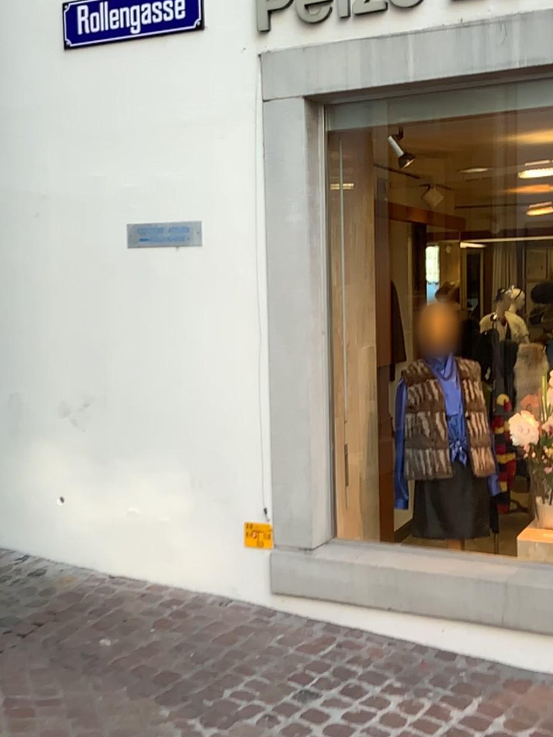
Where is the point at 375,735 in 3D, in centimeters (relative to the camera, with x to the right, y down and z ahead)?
(32, 119, 319)

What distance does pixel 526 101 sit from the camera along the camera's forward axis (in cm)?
370

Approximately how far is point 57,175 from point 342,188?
4.39ft

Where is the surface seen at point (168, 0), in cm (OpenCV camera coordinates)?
(-47, -159, 423)

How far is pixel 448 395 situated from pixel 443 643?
121 cm

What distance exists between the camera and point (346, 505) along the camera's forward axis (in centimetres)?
455

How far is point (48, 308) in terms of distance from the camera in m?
4.69

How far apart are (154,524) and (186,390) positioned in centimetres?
65

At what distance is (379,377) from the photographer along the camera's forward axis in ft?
15.5

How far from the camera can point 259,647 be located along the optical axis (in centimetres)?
383

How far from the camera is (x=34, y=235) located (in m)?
4.70

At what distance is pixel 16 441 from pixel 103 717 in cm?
195

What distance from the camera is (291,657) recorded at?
3.76 m

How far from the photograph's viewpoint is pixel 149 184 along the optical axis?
4.36m

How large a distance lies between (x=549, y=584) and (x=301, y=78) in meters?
2.22

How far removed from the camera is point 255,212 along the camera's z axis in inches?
162

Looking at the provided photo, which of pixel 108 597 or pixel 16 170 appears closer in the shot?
pixel 108 597

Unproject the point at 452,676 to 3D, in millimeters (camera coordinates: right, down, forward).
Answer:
(654, 1139, 3612)

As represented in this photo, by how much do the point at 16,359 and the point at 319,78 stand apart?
2030mm
